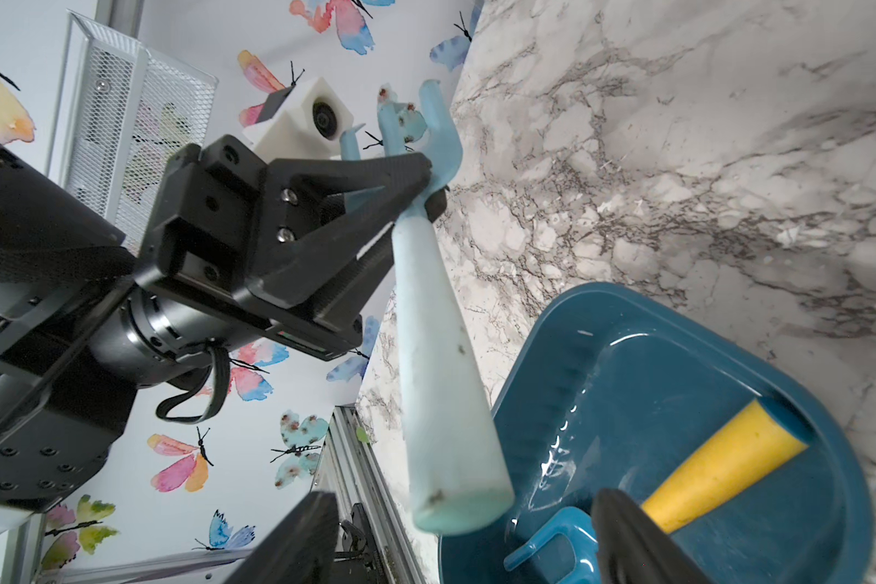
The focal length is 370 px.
1. The pale blue rake at <438, 349> within 2 cm of the fingers' ends? Write 1 for yes and 0 for no.
0
